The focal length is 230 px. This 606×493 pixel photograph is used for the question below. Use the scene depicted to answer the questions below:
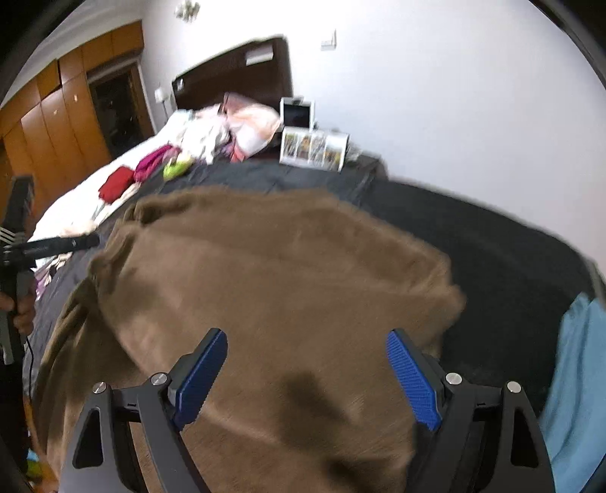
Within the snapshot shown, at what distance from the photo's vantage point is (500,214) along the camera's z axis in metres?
0.33

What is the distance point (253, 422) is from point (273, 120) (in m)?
1.16

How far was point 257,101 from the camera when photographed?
1.10m

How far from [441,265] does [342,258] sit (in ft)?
0.36

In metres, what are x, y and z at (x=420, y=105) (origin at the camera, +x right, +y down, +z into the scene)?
(0.424, -0.601, 0.637)

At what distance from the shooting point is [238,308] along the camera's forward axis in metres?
0.20

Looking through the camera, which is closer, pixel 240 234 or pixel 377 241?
pixel 377 241

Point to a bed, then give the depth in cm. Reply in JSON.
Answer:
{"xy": [473, 242], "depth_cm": 28.1}

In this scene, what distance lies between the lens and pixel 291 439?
0.14m

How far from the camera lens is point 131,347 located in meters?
0.19

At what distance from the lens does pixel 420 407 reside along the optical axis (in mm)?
67

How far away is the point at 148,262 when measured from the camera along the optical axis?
25.6 centimetres

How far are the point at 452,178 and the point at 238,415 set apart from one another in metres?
0.98

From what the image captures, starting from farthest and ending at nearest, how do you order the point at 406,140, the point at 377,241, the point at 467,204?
the point at 406,140 → the point at 467,204 → the point at 377,241

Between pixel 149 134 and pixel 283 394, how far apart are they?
4403 millimetres

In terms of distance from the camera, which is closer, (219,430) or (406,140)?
(219,430)

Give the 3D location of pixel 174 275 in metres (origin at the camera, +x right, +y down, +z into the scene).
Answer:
(-0.152, 0.010, 0.239)

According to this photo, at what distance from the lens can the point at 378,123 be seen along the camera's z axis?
2.658 feet

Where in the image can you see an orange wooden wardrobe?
[57, 113]
